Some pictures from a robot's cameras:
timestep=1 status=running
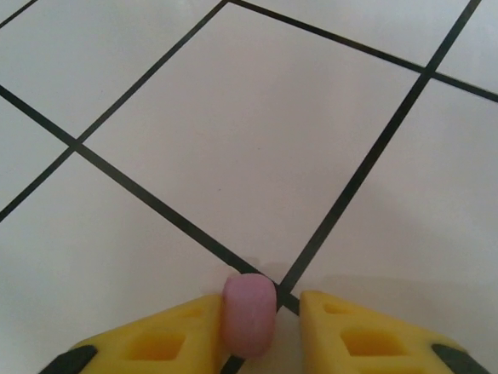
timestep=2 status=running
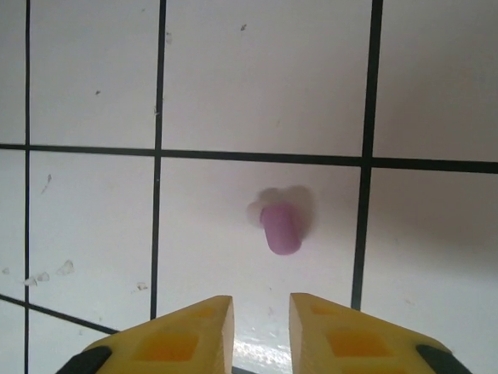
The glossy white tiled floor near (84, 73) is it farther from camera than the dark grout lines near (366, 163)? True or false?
true
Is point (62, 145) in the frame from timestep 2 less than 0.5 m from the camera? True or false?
true
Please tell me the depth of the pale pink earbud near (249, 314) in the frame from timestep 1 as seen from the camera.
It's 0.088 m away.
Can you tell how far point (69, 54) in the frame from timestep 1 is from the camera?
Somewhere near 0.162 m.
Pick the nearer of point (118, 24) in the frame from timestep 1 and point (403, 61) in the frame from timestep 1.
Point (403, 61) in the frame from timestep 1, it seems.
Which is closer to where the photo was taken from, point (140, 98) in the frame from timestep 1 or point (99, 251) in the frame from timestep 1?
It's point (99, 251) in the frame from timestep 1.
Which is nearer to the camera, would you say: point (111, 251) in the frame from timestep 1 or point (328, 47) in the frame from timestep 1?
Point (111, 251) in the frame from timestep 1, I think.
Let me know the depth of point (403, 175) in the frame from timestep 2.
About 0.125 m from the camera.
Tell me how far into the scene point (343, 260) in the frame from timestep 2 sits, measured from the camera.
The depth is 0.135 m.
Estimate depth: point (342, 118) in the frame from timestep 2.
I'd estimate 0.133 m.
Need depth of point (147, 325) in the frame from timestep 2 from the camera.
The depth is 0.072 m.
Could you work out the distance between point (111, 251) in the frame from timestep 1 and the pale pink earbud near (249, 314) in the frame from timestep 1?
Straight line: 0.053 m.
